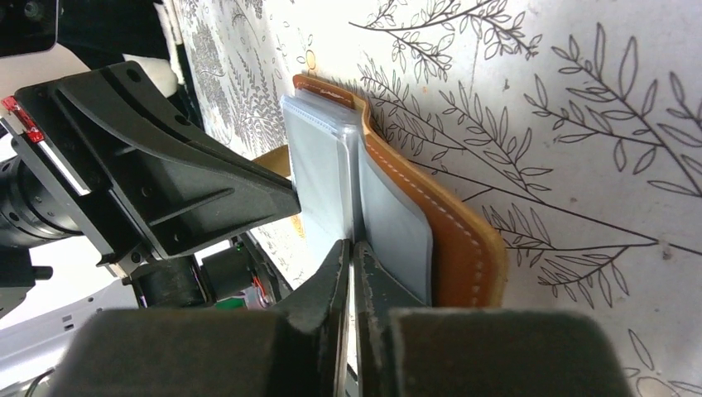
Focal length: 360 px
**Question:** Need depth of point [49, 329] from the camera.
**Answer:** 37.9 centimetres

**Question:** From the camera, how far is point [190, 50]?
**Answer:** 42.2 centimetres

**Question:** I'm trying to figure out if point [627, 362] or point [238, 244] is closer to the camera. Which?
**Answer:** point [627, 362]

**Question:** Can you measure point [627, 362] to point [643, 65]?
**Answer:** 6.8 centimetres

